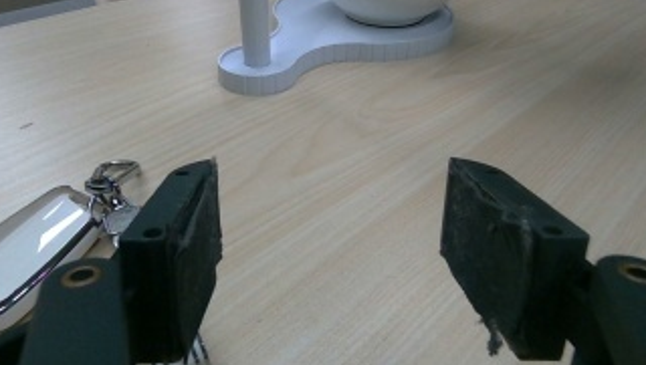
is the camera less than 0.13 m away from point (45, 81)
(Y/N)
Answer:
N
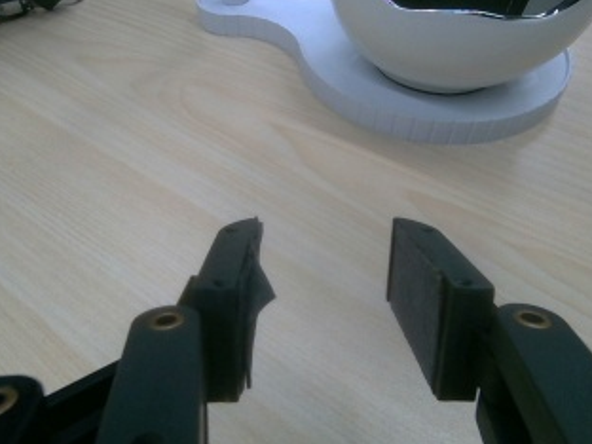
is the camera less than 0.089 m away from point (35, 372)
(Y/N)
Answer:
N
